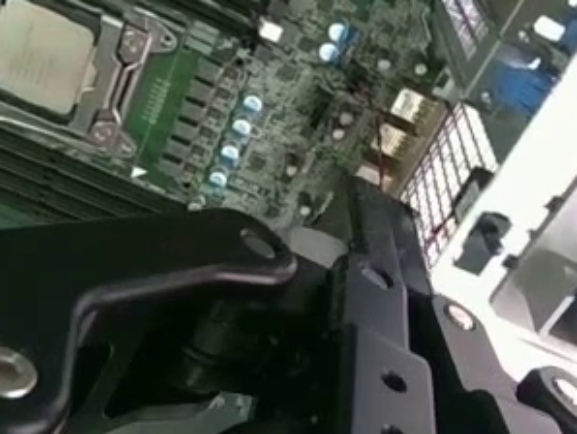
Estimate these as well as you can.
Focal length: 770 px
Q: Give me the range from the camera to the point at (486, 359).
A: Relative to the camera, the point at (486, 359) sits at a depth of 12.0 cm.
Q: Measure the point at (510, 237) to the point at (502, 411), straight line.
A: The point at (510, 237) and the point at (502, 411) sit about 11.5 cm from each other.
Q: farther from camera: the point at (502, 411) or the point at (138, 119)?
A: Of the point at (502, 411) and the point at (138, 119), the more distant from the viewpoint is the point at (138, 119).
